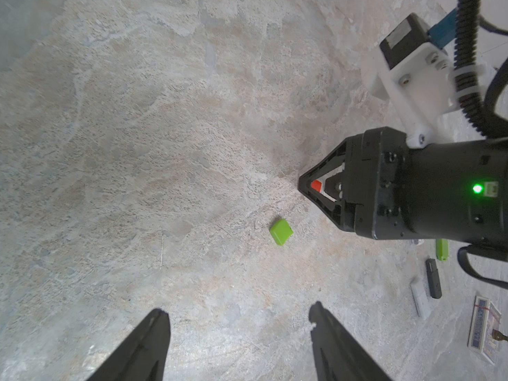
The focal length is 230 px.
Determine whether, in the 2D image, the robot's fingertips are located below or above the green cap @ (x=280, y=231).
below
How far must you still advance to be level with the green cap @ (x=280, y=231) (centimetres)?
10.9
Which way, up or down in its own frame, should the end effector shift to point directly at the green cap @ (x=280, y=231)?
down
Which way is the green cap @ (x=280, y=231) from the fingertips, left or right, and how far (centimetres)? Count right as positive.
3.6
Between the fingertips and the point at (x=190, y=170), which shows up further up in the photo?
the point at (x=190, y=170)
